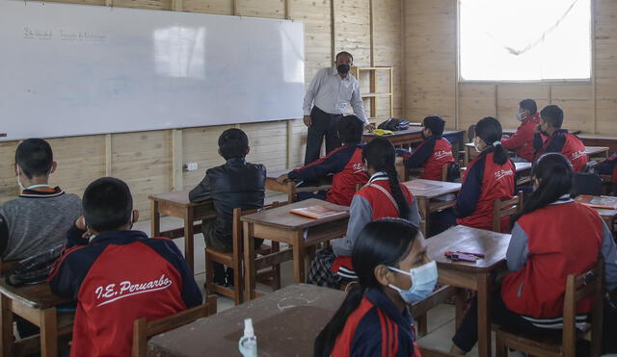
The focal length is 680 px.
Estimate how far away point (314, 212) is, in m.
3.86
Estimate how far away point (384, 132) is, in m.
7.97
